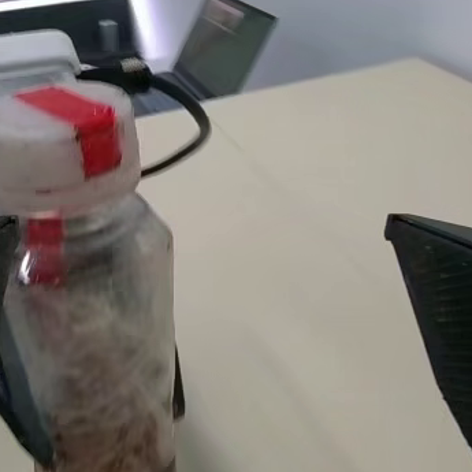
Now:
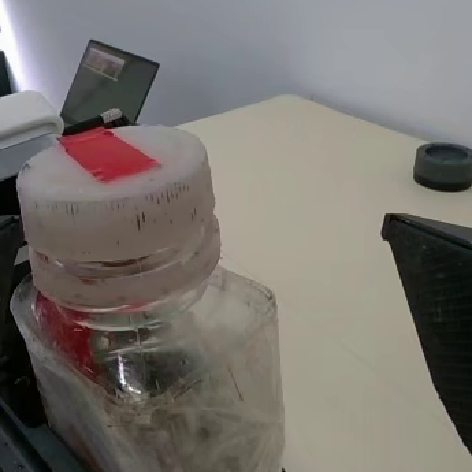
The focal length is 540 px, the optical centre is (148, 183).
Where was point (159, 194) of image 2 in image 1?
moved
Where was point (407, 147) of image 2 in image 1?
out of view
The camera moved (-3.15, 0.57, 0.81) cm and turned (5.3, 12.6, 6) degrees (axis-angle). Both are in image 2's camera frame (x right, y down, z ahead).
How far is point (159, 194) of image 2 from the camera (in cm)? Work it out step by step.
Match in image 1: it moved, so can't triangulate
Depth ≈ 8.9 cm
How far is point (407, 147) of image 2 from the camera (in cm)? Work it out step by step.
Match in image 1: out of view, so can't triangulate
Depth ≈ 70.8 cm
